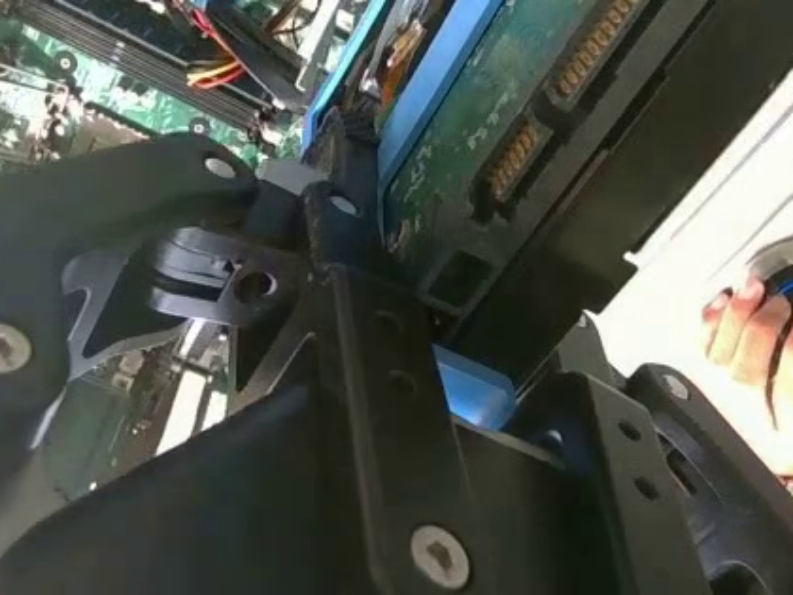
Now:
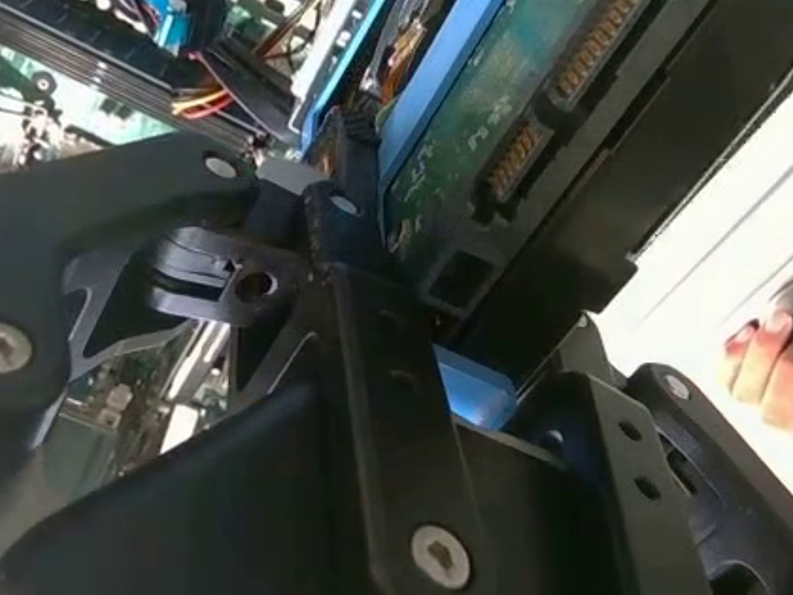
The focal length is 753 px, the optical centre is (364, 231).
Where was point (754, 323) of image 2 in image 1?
[728, 291]
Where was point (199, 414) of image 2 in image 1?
[206, 381]
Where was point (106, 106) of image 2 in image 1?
[123, 83]
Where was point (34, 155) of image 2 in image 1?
[56, 130]
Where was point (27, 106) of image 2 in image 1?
[50, 83]
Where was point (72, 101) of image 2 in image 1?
[92, 78]
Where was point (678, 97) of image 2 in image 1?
moved
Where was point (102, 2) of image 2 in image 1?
out of view
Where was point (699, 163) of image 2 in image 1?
on the gripper
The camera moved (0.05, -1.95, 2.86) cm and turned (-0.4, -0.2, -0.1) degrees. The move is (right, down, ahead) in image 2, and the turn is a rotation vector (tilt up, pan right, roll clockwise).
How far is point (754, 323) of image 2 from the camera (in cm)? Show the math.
In image 1: (728, 291)
Lens distortion: small
Without the rotation = (728, 291) rotated by (0.4, 0.2, 0.1) degrees = (731, 286)
Shift in y = 286 − 323 = -37 px
Pixels from centre = 286 − 231 = 55 px
Depth = (focal length × move down − pixels from centre × move ahead) / shift = (753 × (-1.95) − 55 × 2.86) / (-37) = (-1468.35 − 157.3) / (-37) = -1625.65 / (-37) = 43.9 cm
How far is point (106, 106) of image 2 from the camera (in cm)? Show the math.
In image 1: (123, 83)
Lens distortion: small
Without the rotation = (123, 83) rotated by (0.4, 0.2, 0.1) degrees = (126, 77)
Shift in y = 77 − 106 = -29 px
Pixels from centre = 77 − 231 = -154 px
Depth = (focal length × move down − pixels from centre × move ahead) / shift = (753 × (-1.95) − (-154) × 2.86) / (-29) = (-1468.35 − (-440.44)) / (-29) = -1027.91 / (-29) = 35.4 cm
